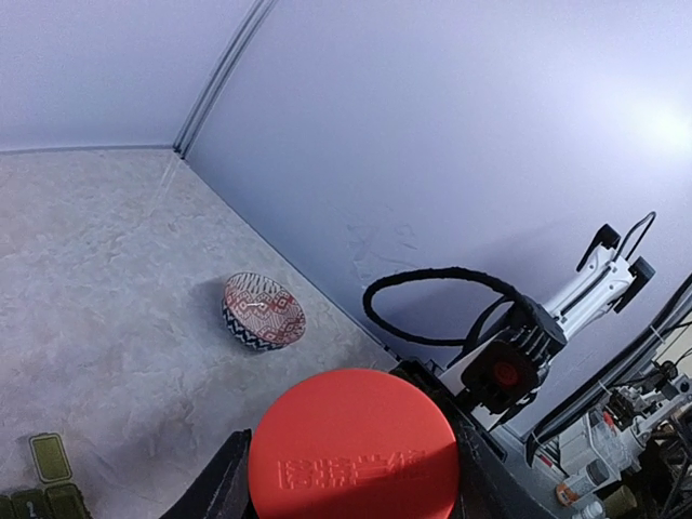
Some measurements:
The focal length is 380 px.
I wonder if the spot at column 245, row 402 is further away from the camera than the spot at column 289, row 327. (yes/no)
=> no
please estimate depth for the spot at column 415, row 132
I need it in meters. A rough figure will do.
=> approx. 0.66 m
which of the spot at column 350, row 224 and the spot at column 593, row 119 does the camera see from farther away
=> the spot at column 350, row 224
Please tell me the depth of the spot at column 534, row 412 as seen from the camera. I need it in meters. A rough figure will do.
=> approx. 0.68 m
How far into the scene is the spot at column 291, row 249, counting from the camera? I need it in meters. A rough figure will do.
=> approx. 0.80 m
